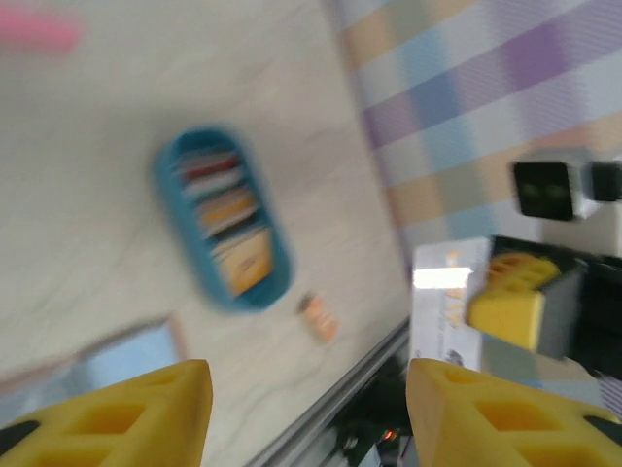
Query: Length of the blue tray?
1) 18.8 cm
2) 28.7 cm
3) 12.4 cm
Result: 1
